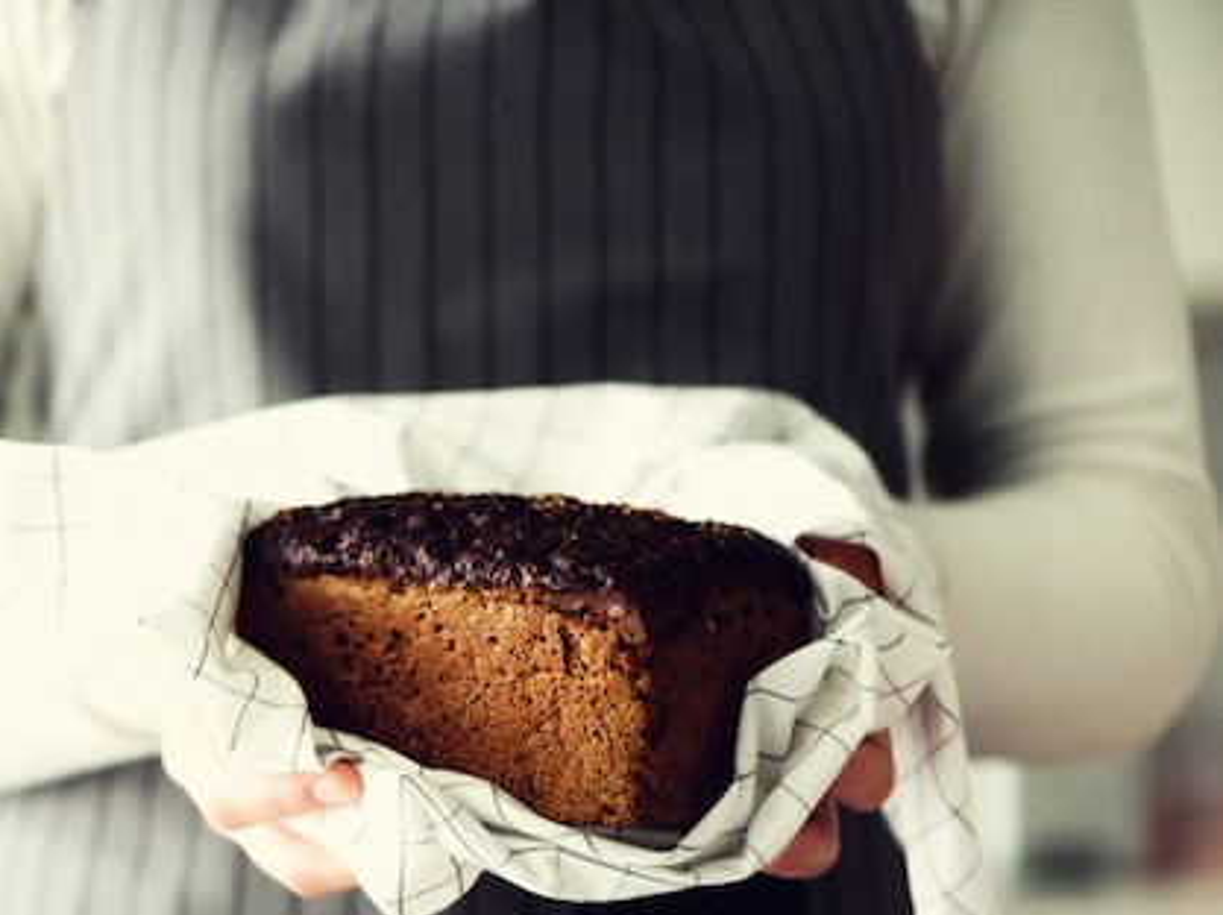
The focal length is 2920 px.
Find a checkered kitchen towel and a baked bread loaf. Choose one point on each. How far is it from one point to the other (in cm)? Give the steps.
Checkered kitchen towel: at (579, 447), depth ≈ 104.8 cm
Baked bread loaf: at (532, 640), depth ≈ 97.1 cm
Offset in the image plane ≈ 7.2 cm
Depth offset = 104.8 - 97.1 = 7.7 cm
Total distance = sqrt(offset in the image plane^2 + depth offset^2) = sqrt(7.2^2 + 7.7^2) = 10.5 cm
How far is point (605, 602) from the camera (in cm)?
94.9
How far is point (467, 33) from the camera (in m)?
1.11
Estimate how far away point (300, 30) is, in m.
1.11
